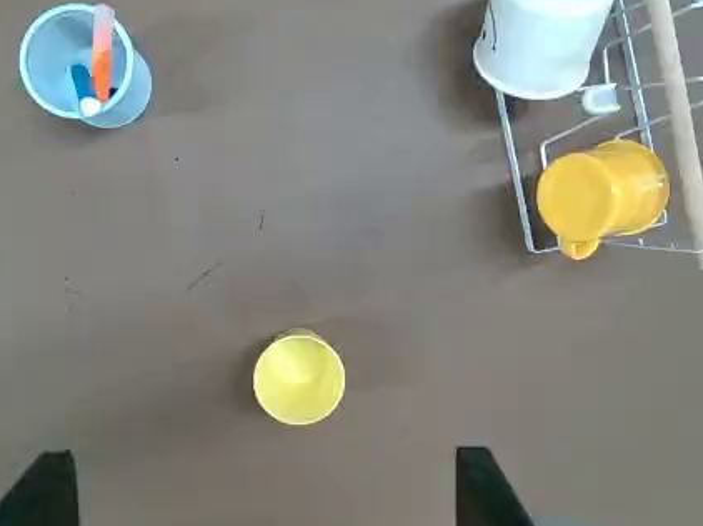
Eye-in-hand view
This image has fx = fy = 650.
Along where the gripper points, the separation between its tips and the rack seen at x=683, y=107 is 30.2 cm.
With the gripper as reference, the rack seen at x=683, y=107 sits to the right.
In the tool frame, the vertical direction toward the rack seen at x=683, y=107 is up.
